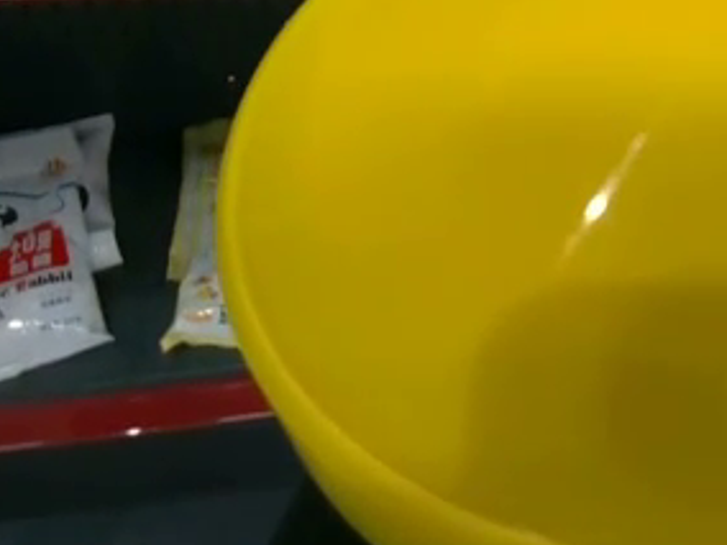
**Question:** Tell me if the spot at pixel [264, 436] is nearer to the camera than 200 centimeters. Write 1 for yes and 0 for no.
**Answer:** 1

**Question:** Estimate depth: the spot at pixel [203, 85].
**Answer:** 81.6 centimeters from the camera.

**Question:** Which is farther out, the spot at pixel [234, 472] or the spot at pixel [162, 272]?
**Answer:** It would be the spot at pixel [234, 472].

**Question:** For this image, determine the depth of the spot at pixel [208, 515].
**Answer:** Its depth is about 100.3 centimeters.

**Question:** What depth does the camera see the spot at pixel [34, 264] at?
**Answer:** Approximately 72.0 centimeters.

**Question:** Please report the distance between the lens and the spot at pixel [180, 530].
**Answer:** 99.8 centimeters, roughly.

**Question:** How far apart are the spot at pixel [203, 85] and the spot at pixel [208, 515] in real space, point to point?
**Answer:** Roughly 48.7 centimeters.

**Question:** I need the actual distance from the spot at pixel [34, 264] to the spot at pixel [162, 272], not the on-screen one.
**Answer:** Roughly 9.3 centimeters.

